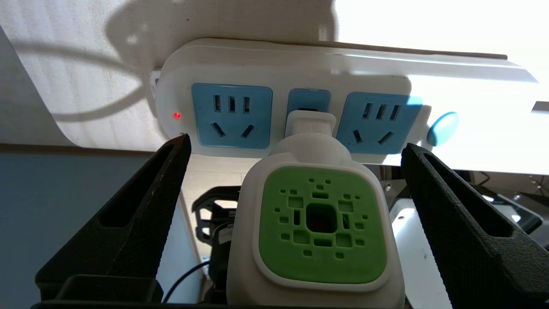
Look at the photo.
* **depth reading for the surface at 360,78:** 5 inches.
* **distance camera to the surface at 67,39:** 5 inches.
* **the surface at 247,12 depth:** 5 inches.
